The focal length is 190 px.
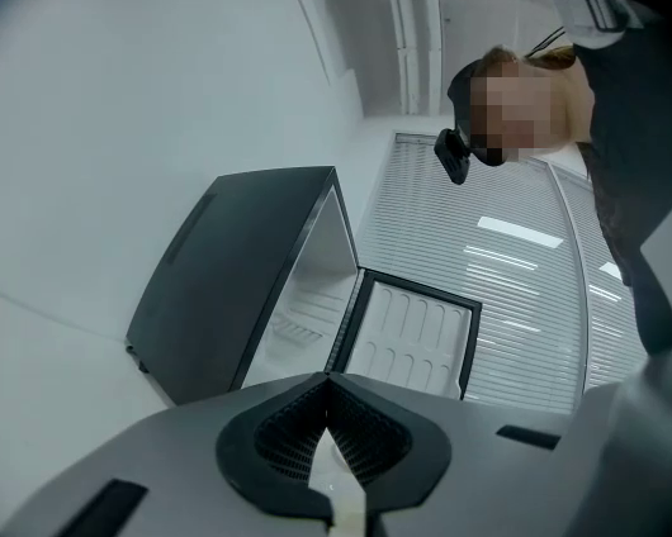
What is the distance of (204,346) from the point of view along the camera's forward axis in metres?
0.220

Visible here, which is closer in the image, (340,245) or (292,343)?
(340,245)

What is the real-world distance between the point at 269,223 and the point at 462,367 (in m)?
0.641

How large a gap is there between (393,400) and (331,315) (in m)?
0.544

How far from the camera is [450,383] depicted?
0.472 m

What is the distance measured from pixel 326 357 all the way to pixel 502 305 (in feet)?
2.231

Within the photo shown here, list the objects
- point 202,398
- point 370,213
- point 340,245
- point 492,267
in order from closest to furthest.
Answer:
1. point 202,398
2. point 340,245
3. point 492,267
4. point 370,213

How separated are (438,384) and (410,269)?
43.3cm

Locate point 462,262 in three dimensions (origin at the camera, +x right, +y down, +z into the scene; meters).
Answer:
(0.515, -0.028, 0.712)

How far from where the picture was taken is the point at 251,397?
6.9 cm

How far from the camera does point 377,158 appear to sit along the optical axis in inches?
42.09

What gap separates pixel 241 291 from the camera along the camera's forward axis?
9.68 inches

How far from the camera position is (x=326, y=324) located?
595 mm

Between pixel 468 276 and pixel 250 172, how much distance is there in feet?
2.675

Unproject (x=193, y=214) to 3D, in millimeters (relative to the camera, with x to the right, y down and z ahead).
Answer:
(-339, -134, 385)

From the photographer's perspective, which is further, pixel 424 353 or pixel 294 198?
pixel 424 353

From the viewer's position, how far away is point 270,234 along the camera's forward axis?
282 millimetres

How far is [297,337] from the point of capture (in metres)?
0.591

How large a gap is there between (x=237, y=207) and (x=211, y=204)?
0.105 m

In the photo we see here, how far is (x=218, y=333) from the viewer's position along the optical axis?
0.224 metres

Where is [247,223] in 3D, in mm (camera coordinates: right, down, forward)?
(-152, -80, 309)

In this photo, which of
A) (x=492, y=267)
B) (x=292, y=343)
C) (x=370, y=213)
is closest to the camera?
(x=292, y=343)
